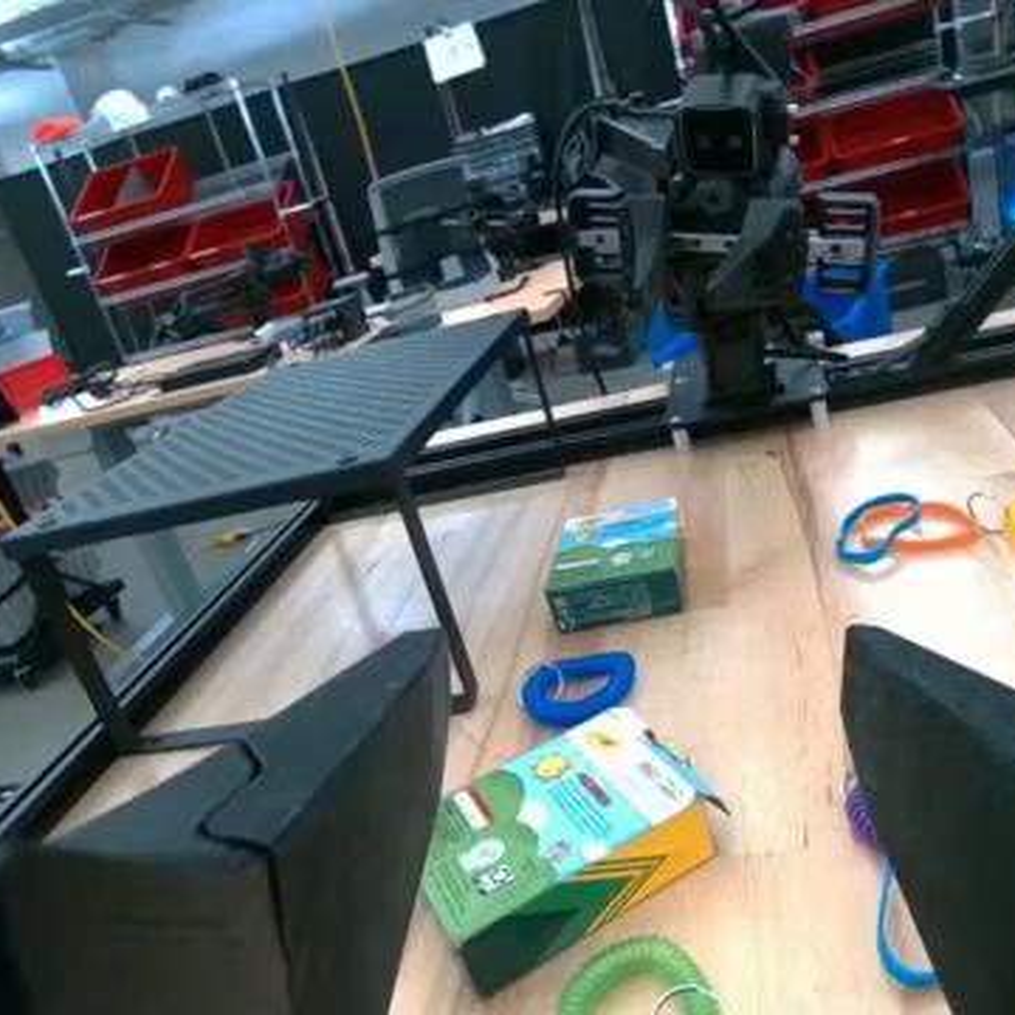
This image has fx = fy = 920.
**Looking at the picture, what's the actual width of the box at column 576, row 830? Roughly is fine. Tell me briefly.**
That'd be about 10 cm.

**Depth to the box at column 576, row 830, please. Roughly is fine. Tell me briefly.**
Looks like 32 cm.

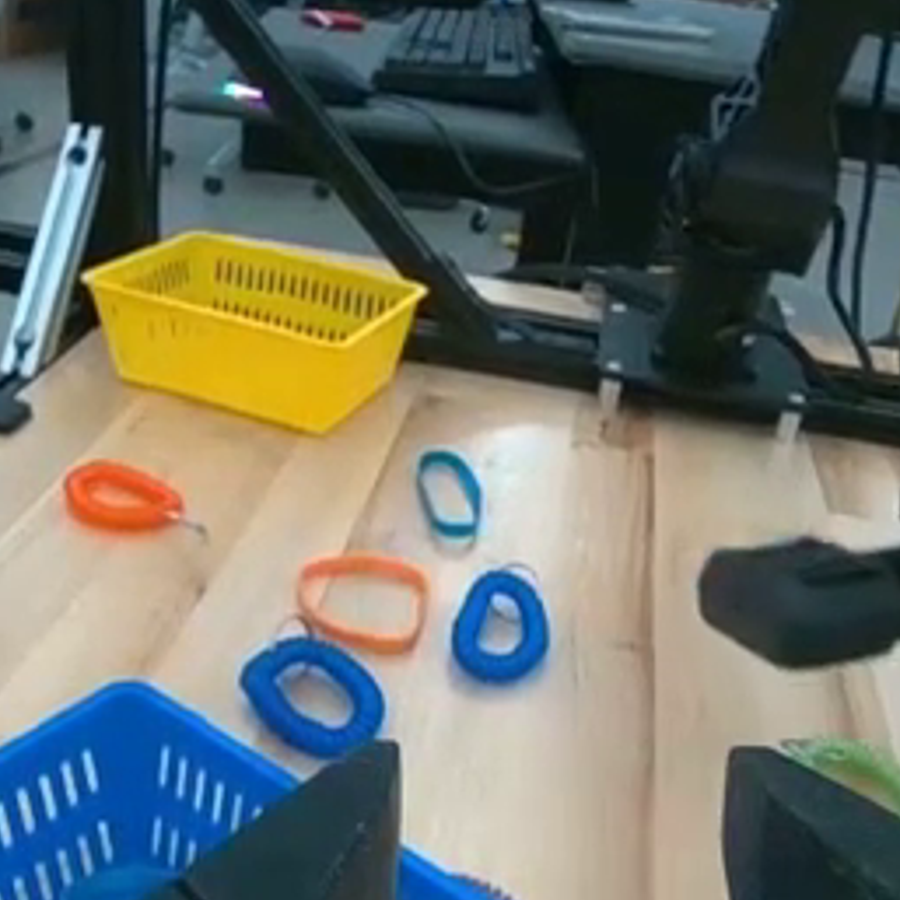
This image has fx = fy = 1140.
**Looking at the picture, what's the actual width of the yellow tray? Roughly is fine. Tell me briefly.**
That'd be about 16 cm.

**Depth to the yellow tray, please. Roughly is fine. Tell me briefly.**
Looks like 57 cm.

